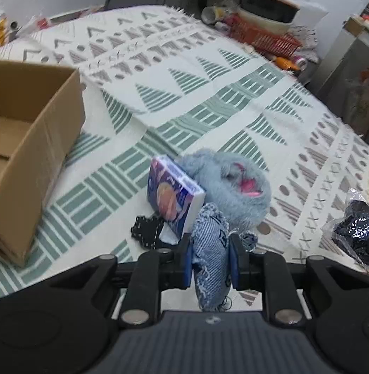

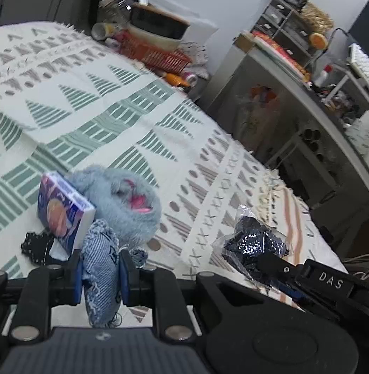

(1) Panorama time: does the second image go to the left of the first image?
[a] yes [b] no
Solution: b
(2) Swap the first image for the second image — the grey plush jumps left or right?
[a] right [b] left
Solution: b
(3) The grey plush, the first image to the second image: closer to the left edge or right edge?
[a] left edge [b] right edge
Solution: a
